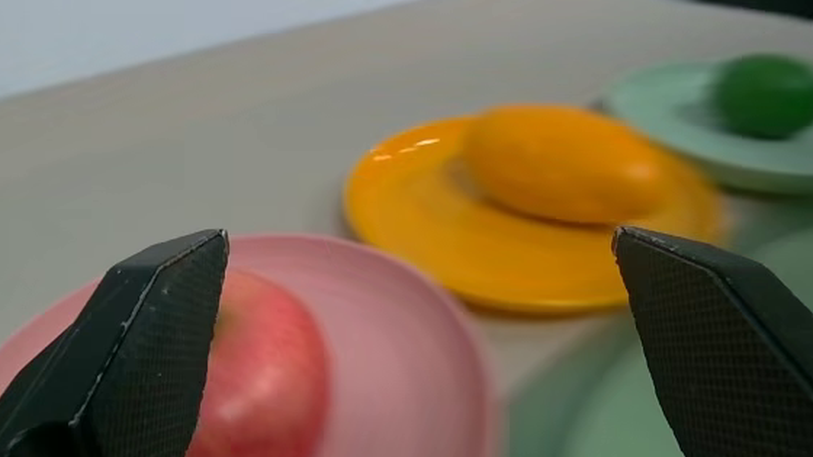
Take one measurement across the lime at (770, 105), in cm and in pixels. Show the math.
Physical span ~ 5.2 cm
Edge pixels: (770, 55), (770, 138)
Span in pixels = 138 - 55 = 83 px
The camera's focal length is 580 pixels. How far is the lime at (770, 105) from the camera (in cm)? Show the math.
Depth = focal length * physical span / span in pixels = 580 * 5.2 / 83 = 36.3 cm
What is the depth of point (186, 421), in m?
0.081
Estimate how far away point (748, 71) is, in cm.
35.7
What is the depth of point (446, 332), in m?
0.218
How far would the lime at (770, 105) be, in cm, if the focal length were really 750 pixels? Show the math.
Depth = focal length * physical span / span in pixels = 750 * 5.2 / 83 = 47.0 cm
